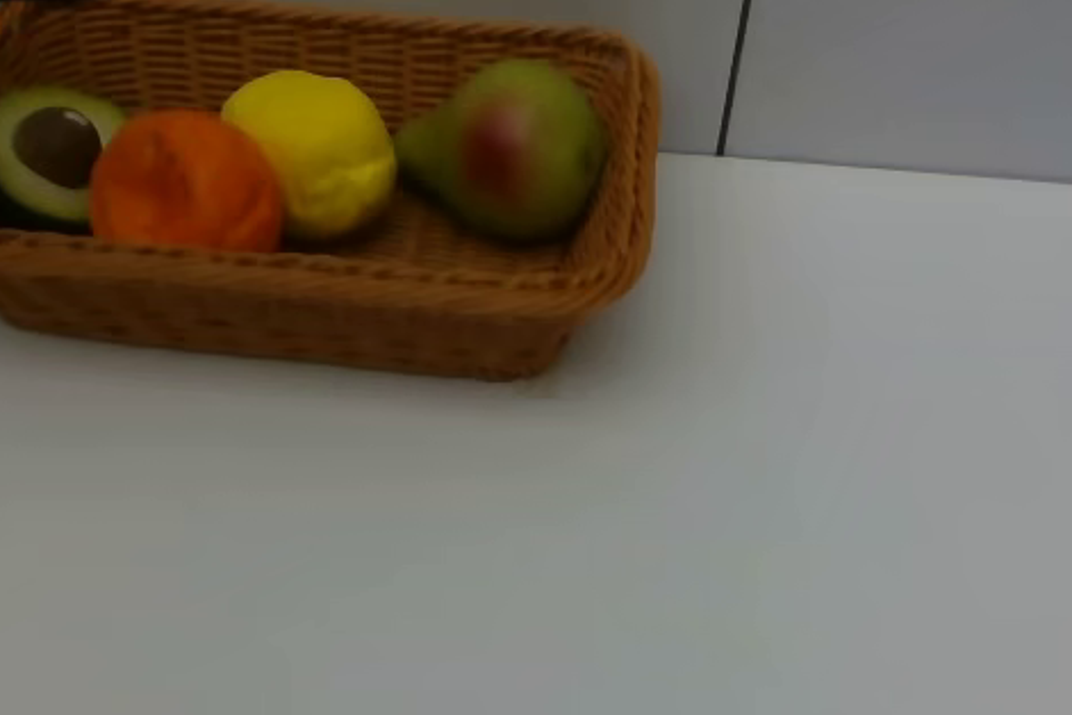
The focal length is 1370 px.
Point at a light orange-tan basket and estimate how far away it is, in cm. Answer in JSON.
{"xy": [422, 297], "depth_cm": 47.2}
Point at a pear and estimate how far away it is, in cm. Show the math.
Location: (513, 153)
Endpoints: (456, 216), (569, 79)
Span in pixels = sqrt((569 - 456)**2 + (216 - 79)**2) = 178 px
Actual span ~ 7.2 cm
Distance = focal length * actual span / span in pixels = 1370 * 7.2 / 178 = 55.4 cm
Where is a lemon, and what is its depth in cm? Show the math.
Location: (317, 126)
Endpoints: (278, 74), (363, 224)
Span in pixels = sqrt((363 - 278)**2 + (224 - 74)**2) = 172 px
Actual span ~ 6.7 cm
Distance = focal length * actual span / span in pixels = 1370 * 6.7 / 172 = 53.4 cm
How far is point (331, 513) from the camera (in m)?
0.483
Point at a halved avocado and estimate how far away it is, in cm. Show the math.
Location: (44, 133)
Endpoints: (20, 210), (63, 90)
Span in pixels = sqrt((63 - 20)**2 + (210 - 90)**2) = 127 px
Actual span ~ 5.4 cm
Distance = focal length * actual span / span in pixels = 1370 * 5.4 / 127 = 58.3 cm
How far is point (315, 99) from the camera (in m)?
0.553
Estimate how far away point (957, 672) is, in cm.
43.7
